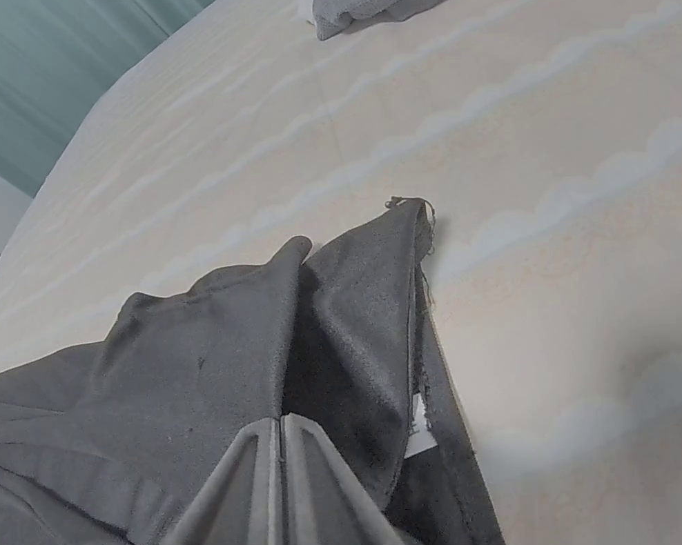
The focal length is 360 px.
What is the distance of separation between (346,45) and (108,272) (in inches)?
11.82

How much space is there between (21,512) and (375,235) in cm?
29.0

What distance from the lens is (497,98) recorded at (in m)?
0.17

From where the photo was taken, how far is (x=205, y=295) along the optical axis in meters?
0.18

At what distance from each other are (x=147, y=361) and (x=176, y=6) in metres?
1.58

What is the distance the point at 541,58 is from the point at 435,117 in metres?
0.07

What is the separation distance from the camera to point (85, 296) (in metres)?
0.28

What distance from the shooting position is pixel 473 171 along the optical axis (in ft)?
0.53

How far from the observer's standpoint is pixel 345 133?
218 millimetres

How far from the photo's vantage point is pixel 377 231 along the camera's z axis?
137 mm

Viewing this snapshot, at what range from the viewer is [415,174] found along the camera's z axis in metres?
0.18

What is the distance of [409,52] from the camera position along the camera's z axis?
229 mm

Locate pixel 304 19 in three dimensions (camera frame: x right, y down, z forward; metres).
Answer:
(-0.033, -0.296, 0.359)

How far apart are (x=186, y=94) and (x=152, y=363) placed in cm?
41.6

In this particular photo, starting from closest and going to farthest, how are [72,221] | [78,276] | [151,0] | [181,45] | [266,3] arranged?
[78,276], [72,221], [266,3], [181,45], [151,0]

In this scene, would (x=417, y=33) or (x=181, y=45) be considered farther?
(x=181, y=45)

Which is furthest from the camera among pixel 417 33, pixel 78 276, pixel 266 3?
pixel 266 3

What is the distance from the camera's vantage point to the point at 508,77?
177mm

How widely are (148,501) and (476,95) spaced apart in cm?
26.7

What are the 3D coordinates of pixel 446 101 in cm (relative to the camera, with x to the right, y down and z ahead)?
(6.3, -9.5, 19.0)

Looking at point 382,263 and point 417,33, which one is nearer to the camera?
point 382,263

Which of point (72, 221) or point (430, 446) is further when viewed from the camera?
point (72, 221)

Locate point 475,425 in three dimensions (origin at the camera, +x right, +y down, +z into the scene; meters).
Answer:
(0.046, 0.051, 0.116)
